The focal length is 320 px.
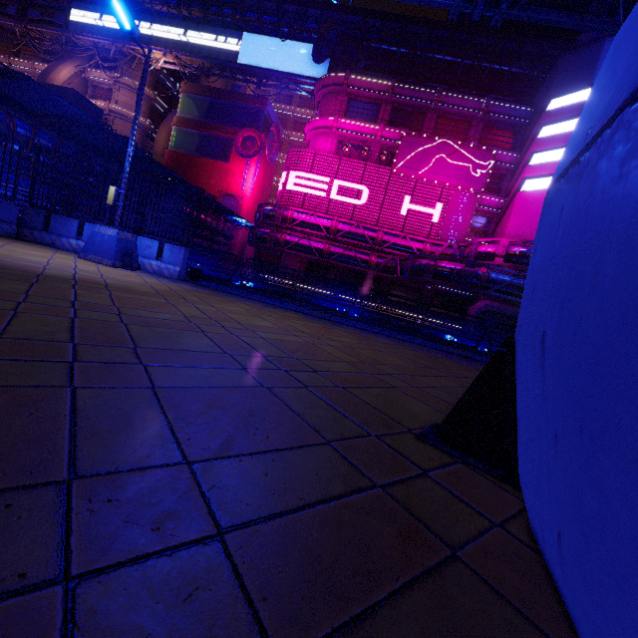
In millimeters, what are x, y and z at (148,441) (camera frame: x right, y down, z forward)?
(-850, 607, 1586)

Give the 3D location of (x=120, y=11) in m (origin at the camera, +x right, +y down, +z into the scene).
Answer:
(-4.68, -7.23, 7.50)

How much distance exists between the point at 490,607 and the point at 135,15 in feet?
217

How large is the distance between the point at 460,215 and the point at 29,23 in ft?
223

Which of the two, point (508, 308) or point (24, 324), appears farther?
point (508, 308)

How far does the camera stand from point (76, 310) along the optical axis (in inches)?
140

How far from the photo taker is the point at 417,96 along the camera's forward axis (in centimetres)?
3434

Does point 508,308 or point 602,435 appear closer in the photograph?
point 602,435

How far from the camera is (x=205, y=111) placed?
46125mm

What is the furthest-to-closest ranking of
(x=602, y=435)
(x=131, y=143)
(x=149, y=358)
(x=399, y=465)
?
(x=131, y=143) > (x=149, y=358) > (x=399, y=465) > (x=602, y=435)

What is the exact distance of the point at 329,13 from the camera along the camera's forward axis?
39.4m

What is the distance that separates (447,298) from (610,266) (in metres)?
38.3

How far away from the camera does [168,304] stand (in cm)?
537

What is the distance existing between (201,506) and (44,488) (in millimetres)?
557

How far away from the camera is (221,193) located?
45.8m

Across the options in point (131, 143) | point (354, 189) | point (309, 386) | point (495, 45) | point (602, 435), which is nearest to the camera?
point (602, 435)

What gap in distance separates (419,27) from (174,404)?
52126 millimetres

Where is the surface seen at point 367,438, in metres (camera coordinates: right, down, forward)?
(0.34, 0.85, 2.26)

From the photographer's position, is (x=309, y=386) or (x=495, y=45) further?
(x=495, y=45)

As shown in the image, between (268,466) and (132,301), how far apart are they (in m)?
4.22

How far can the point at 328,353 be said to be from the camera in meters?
4.79

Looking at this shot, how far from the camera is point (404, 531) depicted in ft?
4.66

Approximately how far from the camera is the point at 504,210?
33625 millimetres
